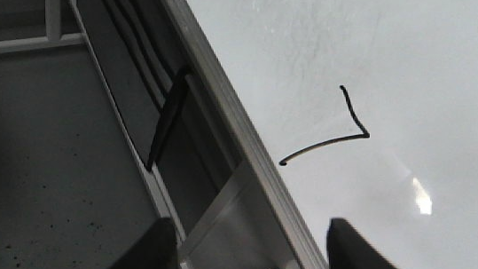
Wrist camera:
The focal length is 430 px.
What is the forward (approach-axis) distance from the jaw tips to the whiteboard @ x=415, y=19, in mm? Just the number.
233

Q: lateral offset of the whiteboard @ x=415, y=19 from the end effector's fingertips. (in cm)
right by 11.8

